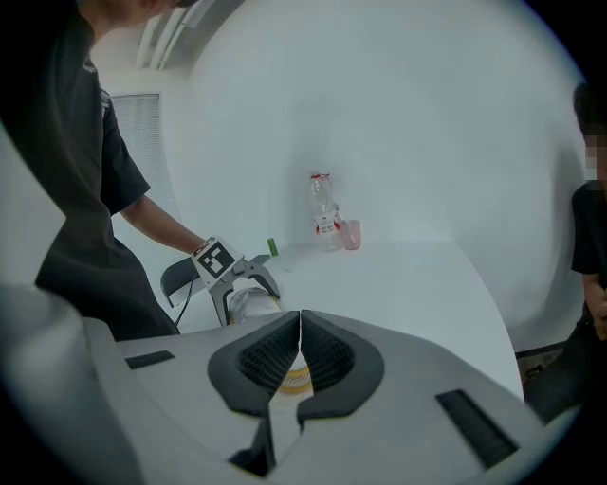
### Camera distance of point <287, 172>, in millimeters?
584 millimeters.

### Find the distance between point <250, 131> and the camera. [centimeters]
58.1 centimeters.

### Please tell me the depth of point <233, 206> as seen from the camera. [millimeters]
785 millimeters.

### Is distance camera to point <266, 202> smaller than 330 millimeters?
Nope.

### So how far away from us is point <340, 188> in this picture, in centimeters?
50.4 centimeters.

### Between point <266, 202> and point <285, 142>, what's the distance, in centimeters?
29.6 centimeters.

